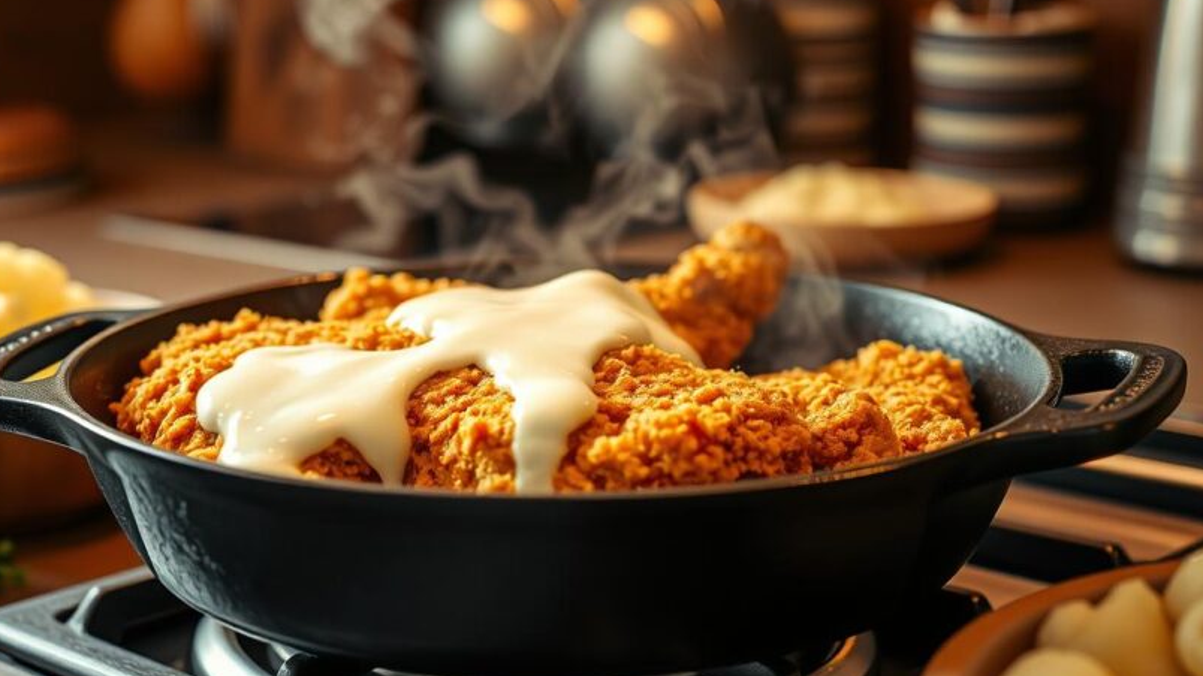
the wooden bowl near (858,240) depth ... 1.37 metres
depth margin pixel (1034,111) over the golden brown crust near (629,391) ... 0.59 metres
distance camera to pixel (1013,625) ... 0.81 metres
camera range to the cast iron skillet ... 0.80 metres
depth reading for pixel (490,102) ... 1.56 metres
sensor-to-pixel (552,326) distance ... 0.91 metres
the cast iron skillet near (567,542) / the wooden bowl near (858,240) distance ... 0.59 metres
